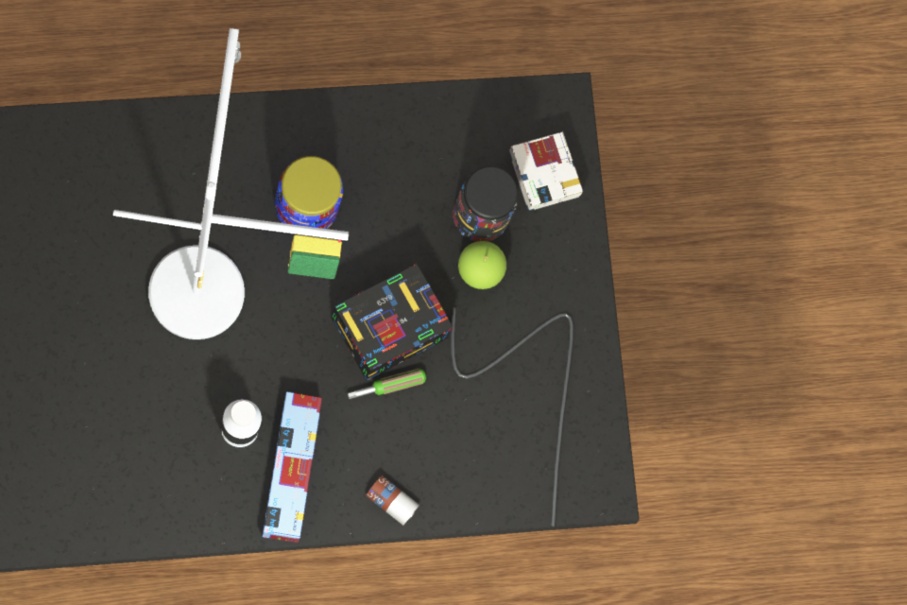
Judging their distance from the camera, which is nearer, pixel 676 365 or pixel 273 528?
pixel 273 528

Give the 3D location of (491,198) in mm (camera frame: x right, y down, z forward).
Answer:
(49, -131, 4123)

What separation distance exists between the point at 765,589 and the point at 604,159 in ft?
2.265

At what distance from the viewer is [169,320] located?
4.146 meters

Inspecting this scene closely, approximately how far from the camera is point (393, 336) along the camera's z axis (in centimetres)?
412.3

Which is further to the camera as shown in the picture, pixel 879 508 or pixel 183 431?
pixel 879 508

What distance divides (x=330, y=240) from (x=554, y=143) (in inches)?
19.87

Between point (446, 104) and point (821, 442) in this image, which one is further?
point (821, 442)

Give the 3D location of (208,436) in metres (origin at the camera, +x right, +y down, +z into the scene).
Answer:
(-0.311, 0.170, 4.131)

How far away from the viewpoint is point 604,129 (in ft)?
16.144

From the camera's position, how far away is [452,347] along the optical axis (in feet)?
13.744

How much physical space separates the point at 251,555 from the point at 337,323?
2.156ft

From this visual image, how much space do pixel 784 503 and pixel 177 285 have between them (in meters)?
1.114

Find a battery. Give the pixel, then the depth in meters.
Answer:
(392, 500), 4.104 meters

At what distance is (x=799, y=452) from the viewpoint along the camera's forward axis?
15.861 feet

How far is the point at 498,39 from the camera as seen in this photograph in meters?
4.937

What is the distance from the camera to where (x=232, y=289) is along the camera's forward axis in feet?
13.665

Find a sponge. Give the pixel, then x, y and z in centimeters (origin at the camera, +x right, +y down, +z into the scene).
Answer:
(314, 256), at (-16.4, -5.4, 383.9)

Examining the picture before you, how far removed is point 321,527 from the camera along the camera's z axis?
13.513 ft
